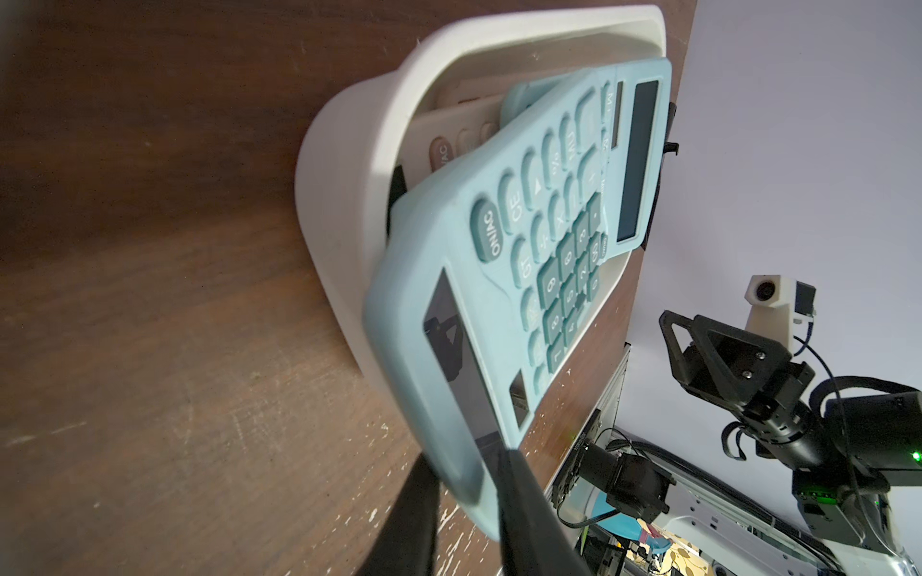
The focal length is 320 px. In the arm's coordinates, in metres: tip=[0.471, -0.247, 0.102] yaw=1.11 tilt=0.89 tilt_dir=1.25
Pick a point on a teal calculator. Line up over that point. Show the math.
Teal calculator: pixel (510, 224)
Spot straight below the gripper: (464, 467)
Offset right in the picture ≈ 0.030 m
Offset up in the picture ≈ 0.062 m
Picture right, in the arm's axes = (cos(yaw), sin(yaw)) = (cos(1.11), sin(1.11)) = (0.445, 0.896)
Picture up, in the arm's axes = (-sin(yaw), cos(yaw)) = (-0.896, 0.445)
Move = offset right × picture right + offset up × picture up = 0.030 × (0.445, 0.896) + 0.062 × (-0.896, 0.445) = (-0.042, 0.054) m
New position = tip + move = (0.471, -0.247) + (-0.042, 0.054) = (0.429, -0.193) m
Distance to move = √((-0.042)² + 0.054²) = 0.068 m
Lined up to begin with (within 0.02 m)? 0.068 ≥ 0.02, so no
